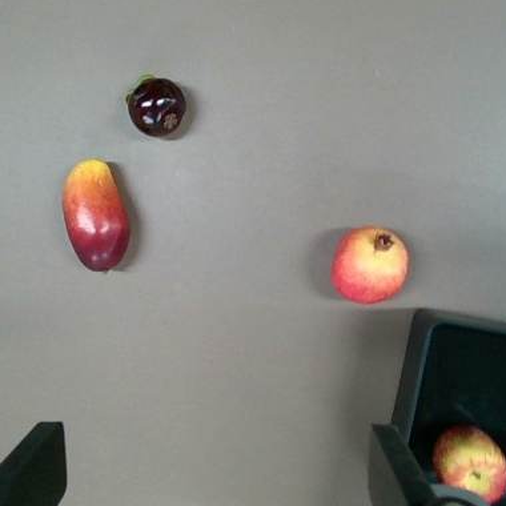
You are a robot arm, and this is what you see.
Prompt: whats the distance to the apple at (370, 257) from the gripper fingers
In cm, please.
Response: Around 36 centimetres, I'd say.

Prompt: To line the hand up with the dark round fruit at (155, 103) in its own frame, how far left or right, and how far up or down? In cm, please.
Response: You'd move 9 centimetres to the left and 19 centimetres up.

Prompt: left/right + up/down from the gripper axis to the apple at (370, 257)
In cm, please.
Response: To line the gripper up with the apple at (370, 257) in its own frame, it should move 13 centimetres to the right and 3 centimetres up.

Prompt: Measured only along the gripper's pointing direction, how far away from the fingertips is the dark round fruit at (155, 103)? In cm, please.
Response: 38 centimetres along the approach axis.

